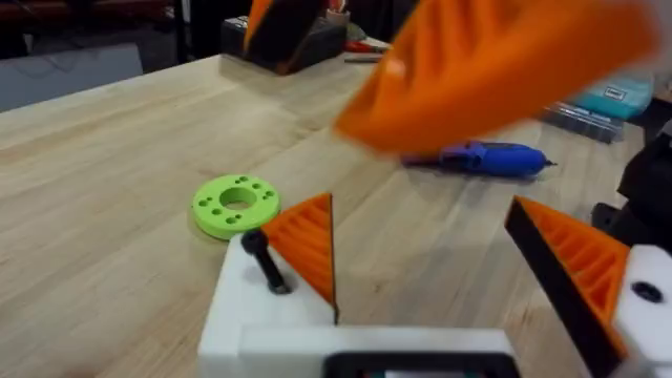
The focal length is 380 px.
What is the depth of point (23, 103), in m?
1.272
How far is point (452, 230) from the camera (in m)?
0.439
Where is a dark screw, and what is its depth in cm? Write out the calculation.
Position in the image: (255, 240)
Edge pixels: (249, 231), (281, 294)
Size in pixels = sqrt((281 - 249)^2 + (294 - 231)^2) = 71 px
Physical size ≈ 2.4 cm
Depth = focal length * physical size / size in pixels = 380 * 2.4 / 71 = 12.8 cm
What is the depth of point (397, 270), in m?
0.379
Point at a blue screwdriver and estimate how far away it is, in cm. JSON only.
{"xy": [496, 159], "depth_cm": 52.0}
